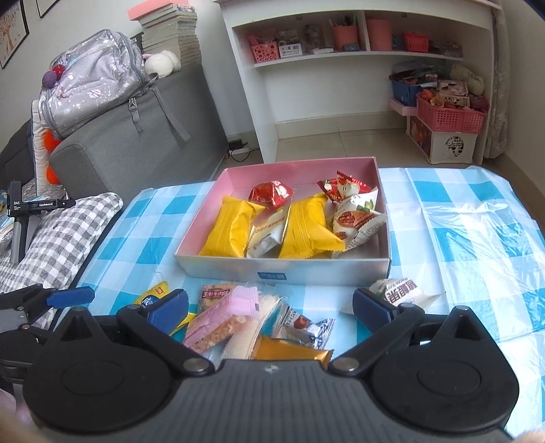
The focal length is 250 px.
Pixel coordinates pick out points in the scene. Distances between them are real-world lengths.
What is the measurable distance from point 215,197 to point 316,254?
202mm

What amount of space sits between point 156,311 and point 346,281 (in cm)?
20.4

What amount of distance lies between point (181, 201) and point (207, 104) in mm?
752

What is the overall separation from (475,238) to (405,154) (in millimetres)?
869

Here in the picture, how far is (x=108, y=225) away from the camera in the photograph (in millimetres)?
471

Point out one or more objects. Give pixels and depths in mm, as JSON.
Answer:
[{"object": "white nut packet", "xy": [399, 293], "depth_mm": 193}, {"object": "pink bar", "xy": [221, 319], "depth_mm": 221}, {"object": "pink-lined box", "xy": [286, 271], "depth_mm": 261}, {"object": "orange packet", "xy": [290, 351], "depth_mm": 211}]

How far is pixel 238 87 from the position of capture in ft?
3.50

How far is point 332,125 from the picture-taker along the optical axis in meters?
1.21

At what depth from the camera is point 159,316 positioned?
0.318 ft

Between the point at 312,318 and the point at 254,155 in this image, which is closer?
the point at 312,318

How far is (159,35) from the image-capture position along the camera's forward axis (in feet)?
2.28

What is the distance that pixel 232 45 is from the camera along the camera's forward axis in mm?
645

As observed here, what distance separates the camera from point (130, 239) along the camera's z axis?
0.41m

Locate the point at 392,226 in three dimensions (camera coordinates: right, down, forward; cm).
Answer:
(15.9, -0.7, 30.5)

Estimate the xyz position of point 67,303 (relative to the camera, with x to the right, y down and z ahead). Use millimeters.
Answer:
(-210, 74, 191)

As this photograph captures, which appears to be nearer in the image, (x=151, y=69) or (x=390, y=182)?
(x=390, y=182)

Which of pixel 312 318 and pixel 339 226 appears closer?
pixel 312 318

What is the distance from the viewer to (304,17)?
0.80 metres
